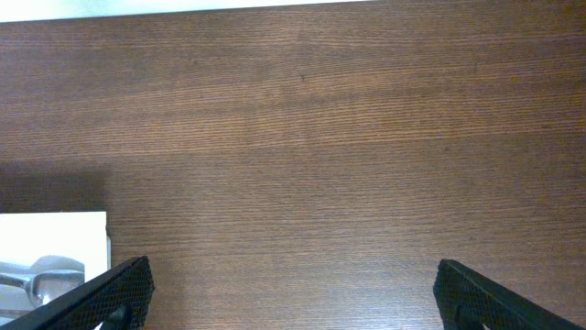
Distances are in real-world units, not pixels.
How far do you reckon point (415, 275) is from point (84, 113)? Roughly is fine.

372 mm

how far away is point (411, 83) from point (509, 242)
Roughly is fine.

182 mm

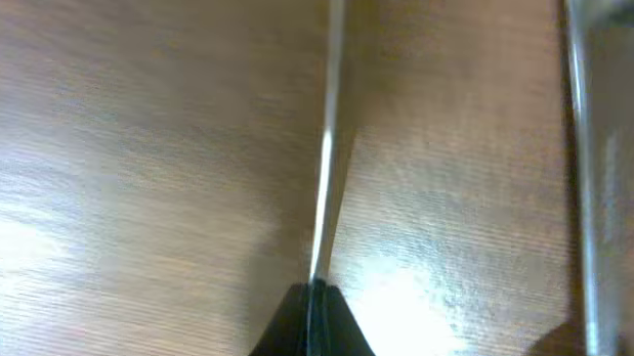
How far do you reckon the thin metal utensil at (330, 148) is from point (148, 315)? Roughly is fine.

91 mm

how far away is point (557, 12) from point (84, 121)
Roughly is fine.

139 mm

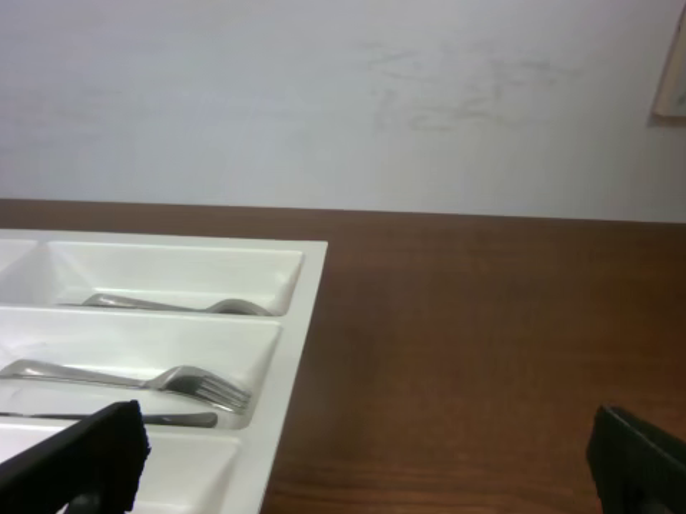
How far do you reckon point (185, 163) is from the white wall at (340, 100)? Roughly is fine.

219 mm

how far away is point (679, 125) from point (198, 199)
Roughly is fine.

610 mm

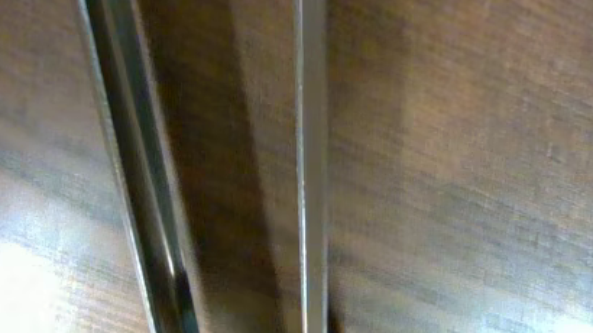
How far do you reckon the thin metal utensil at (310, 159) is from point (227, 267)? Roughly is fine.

27 mm

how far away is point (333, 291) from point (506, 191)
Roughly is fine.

38 mm

